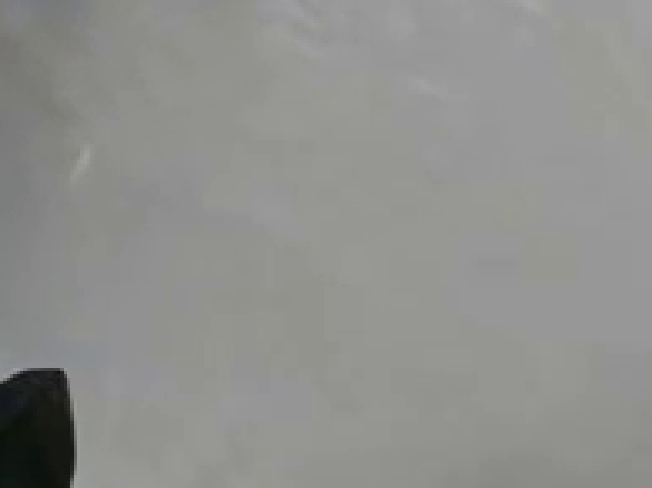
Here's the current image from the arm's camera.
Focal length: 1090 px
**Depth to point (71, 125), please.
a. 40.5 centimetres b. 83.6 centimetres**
a

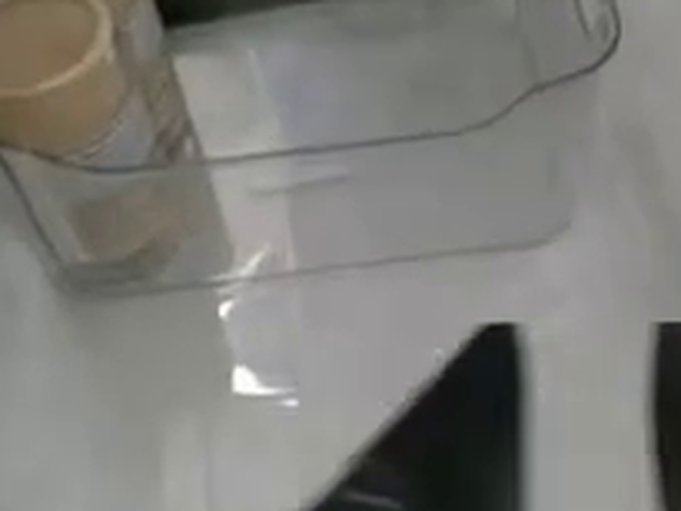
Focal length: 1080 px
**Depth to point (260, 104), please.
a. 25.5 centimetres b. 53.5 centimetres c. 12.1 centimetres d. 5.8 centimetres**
b

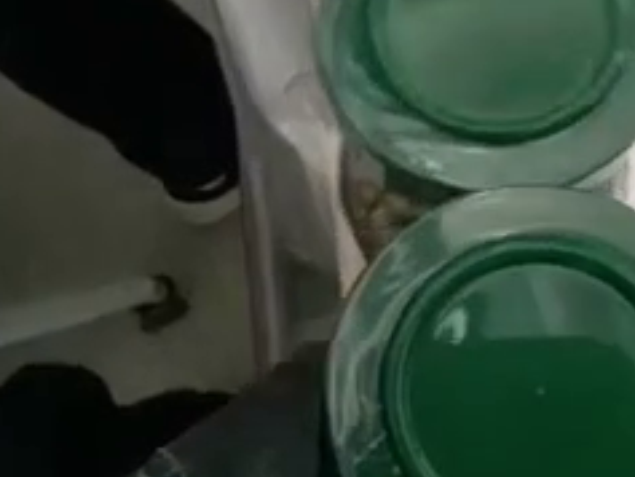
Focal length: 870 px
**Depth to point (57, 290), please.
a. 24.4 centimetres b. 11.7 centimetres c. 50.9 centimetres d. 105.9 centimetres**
d

